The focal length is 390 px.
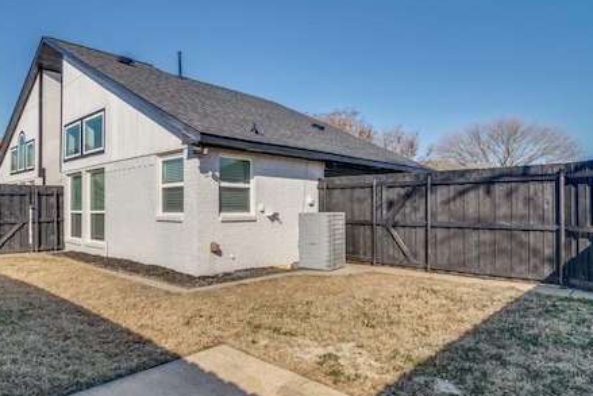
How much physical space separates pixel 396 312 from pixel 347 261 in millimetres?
4495

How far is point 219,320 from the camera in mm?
4694

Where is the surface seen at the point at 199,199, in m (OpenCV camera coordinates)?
(-1.87, 0.03, 7.19)

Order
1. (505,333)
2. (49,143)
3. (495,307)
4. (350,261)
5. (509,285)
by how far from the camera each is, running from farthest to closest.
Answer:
1. (49,143)
2. (350,261)
3. (509,285)
4. (495,307)
5. (505,333)

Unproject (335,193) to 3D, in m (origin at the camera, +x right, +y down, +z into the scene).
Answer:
(0.93, -0.09, 10.04)

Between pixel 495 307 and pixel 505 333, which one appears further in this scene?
pixel 495 307

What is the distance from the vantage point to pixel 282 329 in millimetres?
4503

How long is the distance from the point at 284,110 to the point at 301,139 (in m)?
4.95

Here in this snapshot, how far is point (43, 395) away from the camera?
266cm

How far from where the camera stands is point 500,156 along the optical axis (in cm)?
3407

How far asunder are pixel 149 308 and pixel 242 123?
528cm

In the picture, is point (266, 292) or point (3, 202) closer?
point (266, 292)

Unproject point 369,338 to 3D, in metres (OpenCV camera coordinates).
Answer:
(0.76, 1.53, 4.32)

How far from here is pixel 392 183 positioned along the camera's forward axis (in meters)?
9.21

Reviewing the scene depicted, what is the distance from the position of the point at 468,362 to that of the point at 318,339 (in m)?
1.39

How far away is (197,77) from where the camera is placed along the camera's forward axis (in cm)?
1429

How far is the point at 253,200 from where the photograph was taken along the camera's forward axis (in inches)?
329

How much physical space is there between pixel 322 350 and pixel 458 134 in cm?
3562

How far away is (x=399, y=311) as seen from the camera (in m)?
5.47

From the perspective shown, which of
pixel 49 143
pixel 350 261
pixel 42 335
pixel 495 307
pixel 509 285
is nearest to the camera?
pixel 42 335

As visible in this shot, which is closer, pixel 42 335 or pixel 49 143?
pixel 42 335

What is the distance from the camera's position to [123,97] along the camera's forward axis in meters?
8.91

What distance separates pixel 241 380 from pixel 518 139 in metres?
35.6
